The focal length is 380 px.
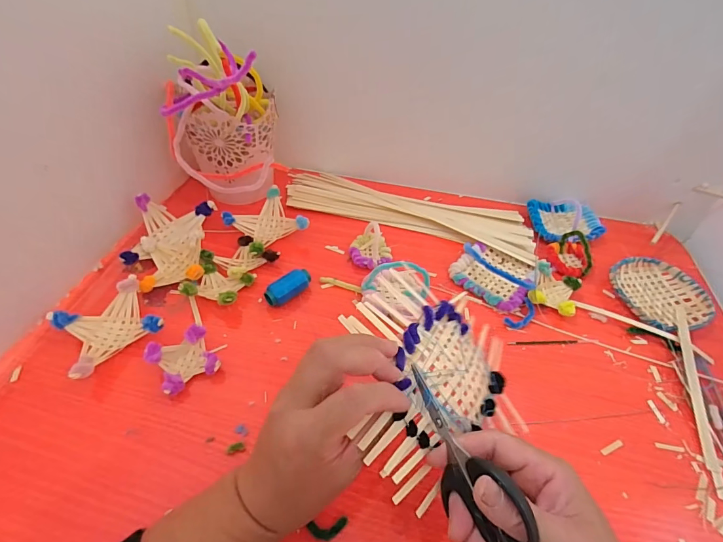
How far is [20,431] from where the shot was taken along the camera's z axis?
0.330 metres

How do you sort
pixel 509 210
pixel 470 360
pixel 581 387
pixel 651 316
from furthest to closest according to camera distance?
pixel 509 210, pixel 651 316, pixel 581 387, pixel 470 360

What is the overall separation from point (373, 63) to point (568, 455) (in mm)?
601

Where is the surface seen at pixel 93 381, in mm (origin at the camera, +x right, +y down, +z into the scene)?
(-262, 108, 376)

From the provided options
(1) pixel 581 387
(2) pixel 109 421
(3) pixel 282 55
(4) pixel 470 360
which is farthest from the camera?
(3) pixel 282 55

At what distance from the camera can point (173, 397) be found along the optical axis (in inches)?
14.16

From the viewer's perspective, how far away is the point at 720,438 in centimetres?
36.3

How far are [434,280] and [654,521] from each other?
296 mm

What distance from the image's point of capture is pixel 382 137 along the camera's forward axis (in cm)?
65.6

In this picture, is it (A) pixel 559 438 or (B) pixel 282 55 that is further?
(B) pixel 282 55

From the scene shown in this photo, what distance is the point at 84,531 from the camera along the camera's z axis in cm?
28.7

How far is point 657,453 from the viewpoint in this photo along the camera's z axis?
13.90 inches

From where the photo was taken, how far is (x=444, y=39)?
0.588 m

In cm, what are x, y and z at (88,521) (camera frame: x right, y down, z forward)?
(-20.7, 19.0, 29.1)

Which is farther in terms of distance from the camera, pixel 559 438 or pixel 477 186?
pixel 477 186

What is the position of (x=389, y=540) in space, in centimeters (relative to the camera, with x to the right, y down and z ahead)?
(2.2, 20.7, 29.5)

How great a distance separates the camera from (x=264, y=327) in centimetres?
42.0

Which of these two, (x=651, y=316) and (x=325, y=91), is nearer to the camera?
(x=651, y=316)

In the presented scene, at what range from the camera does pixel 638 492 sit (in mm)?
330

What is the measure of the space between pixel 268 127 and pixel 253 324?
25.0 centimetres

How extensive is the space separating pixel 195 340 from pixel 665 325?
52.1cm

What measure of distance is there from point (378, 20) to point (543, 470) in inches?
25.14

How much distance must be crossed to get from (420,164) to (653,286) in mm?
372
